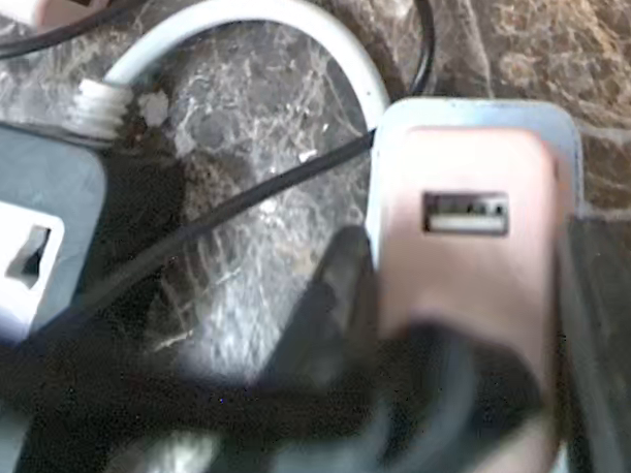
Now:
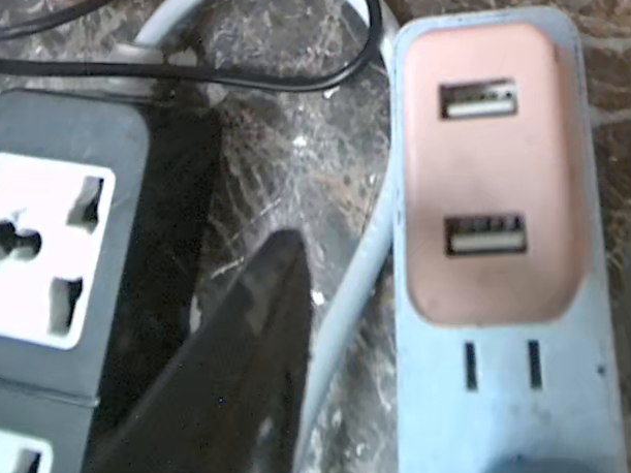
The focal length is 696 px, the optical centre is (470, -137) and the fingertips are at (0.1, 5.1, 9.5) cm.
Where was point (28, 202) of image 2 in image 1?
out of view
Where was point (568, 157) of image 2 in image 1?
[558, 291]
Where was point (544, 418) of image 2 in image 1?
out of view
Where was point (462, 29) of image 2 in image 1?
[455, 126]
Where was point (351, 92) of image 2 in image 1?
[328, 157]
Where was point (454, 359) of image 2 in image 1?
out of view
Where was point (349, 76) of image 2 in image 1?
[328, 140]
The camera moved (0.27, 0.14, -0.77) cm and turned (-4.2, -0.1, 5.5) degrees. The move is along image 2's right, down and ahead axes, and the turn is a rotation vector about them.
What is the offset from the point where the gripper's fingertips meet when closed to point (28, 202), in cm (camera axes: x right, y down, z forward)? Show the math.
Same point in image 1: out of view, so can't triangulate
Estimated depth: about 16.1 cm
Right of the camera: about -10.3 cm
Down from the camera: about 7.4 cm
From the fingertips = (right, down, depth) - fingertips = (-10.3, 7.4, 16.1) - (0.1, 5.1, 9.5) = (-10.4, 2.3, 6.6) cm
Between the fingers? no
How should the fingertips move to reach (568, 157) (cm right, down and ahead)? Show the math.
Same point in image 1: (558, 291)
Lens distortion: small, but non-square pixels can throw off triangulation
Estimated depth: about 10.7 cm
Right of the camera: about 1.5 cm
Down from the camera: about 4.2 cm
From the fingertips = (right, down, depth) - fingertips = (1.5, 4.2, 10.7) - (0.1, 5.1, 9.5) = (1.4, -0.9, 1.2) cm
Between the fingers? maybe
